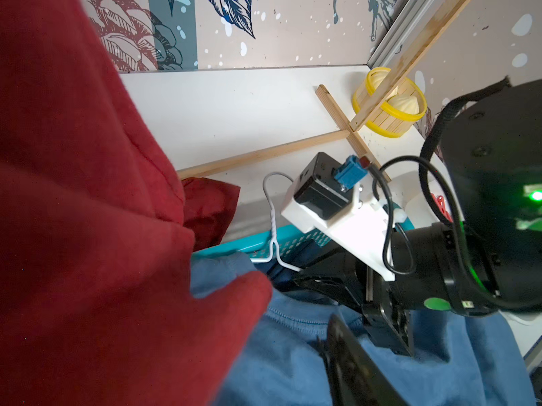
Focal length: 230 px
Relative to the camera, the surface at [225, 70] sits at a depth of 0.513 m.
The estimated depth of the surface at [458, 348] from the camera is 0.232 m.
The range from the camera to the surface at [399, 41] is 0.687 m.
